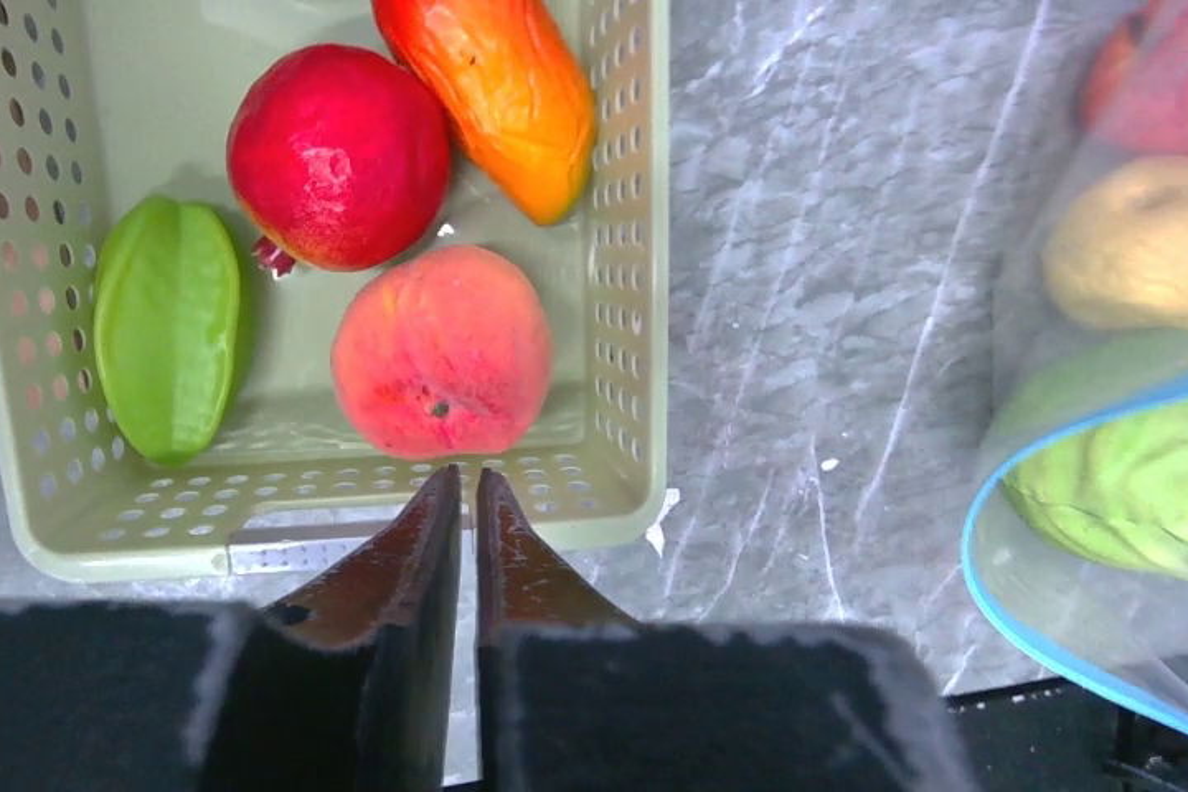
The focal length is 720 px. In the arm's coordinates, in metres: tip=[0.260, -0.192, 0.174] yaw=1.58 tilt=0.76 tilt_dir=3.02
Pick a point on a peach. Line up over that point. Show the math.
Peach: pixel (441, 345)
Spot straight below the gripper: (446, 413)
Error right in the image ≈ -0.002 m
Error up in the image ≈ 0.023 m
Image right, in the arm's axes = (cos(yaw), sin(yaw)) = (cos(1.58), sin(1.58)) = (-0.009, 1.000)
Image up, in the arm's axes = (-sin(yaw), cos(yaw)) = (-1.000, -0.009)
Move = error right × image right + error up × image up = -0.002 × (-0.009, 1.000) + 0.023 × (-1.000, -0.009) = (-0.023, -0.002) m
Goal = tip + move = (0.260, -0.192) + (-0.023, -0.002) = (0.237, -0.194) m
Distance to move = √((-0.023)² + (-0.002)²) = 0.023 m
Already lined up (within 0.02 m)? 0.023 ≥ 0.02, so no
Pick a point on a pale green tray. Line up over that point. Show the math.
Pale green tray: pixel (86, 89)
Spot straight below the gripper: (446, 413)
Error right in the image ≈ -0.133 m
Error up in the image ≈ 0.115 m
Image right, in the arm's axes = (cos(yaw), sin(yaw)) = (cos(1.58), sin(1.58)) = (-0.009, 1.000)
Image up, in the arm's axes = (-sin(yaw), cos(yaw)) = (-1.000, -0.009)
Move = error right × image right + error up × image up = -0.133 × (-0.009, 1.000) + 0.115 × (-1.000, -0.009) = (-0.114, -0.134) m
Goal = tip + move = (0.260, -0.192) + (-0.114, -0.134) = (0.146, -0.326) m
Distance to move = √((-0.114)² + (-0.134)²) = 0.176 m
Already lined up (within 0.02 m)? 0.176 ≥ 0.02, so no
